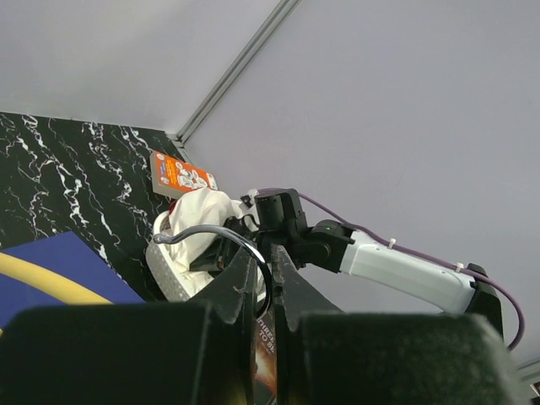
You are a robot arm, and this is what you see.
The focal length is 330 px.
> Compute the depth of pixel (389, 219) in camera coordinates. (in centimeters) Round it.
roughly 82 centimeters
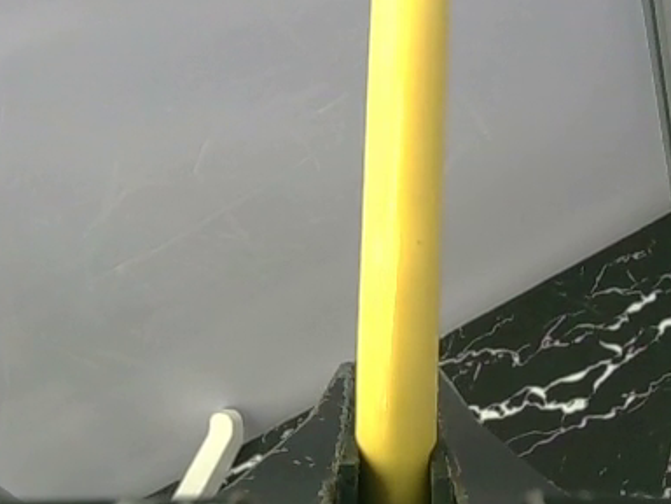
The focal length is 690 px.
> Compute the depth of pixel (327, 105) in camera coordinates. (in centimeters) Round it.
roughly 53 centimeters
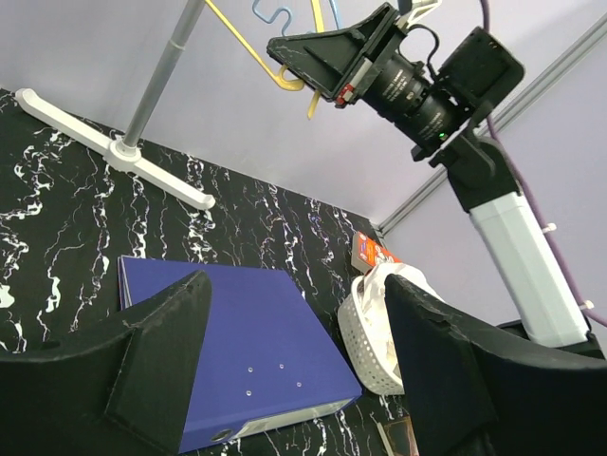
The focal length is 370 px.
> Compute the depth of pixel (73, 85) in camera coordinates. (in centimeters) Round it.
roughly 66 centimeters
